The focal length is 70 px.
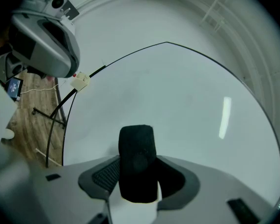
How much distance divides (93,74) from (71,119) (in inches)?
15.51

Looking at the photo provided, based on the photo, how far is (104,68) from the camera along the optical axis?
498mm

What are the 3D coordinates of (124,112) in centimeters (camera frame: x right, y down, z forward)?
(-4.7, 0.2, 22.1)

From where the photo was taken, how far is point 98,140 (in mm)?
199

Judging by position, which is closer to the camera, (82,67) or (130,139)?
(130,139)

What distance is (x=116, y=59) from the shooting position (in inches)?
20.43

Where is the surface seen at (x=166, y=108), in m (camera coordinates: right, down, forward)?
(0.068, -0.010, 0.187)

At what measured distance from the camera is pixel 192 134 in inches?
5.37

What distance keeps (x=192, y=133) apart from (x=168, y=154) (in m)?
0.07

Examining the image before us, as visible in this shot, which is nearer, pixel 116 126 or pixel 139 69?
pixel 116 126

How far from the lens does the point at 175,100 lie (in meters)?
0.19

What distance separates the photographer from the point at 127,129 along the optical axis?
0.11 m

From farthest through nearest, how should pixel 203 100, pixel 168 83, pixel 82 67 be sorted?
pixel 82 67
pixel 168 83
pixel 203 100

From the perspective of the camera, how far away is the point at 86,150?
0.632 ft

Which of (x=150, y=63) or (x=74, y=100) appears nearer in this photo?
(x=150, y=63)

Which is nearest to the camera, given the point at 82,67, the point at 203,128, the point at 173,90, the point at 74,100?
the point at 203,128

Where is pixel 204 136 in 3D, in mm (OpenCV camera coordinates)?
(139, 51, 124)

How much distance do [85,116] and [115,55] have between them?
54.8 cm

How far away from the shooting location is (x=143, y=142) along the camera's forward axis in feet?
0.32

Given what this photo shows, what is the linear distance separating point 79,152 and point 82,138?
5.1 centimetres

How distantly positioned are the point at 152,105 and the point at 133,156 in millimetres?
144

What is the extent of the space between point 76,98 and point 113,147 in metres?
0.49

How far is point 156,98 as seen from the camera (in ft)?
0.69
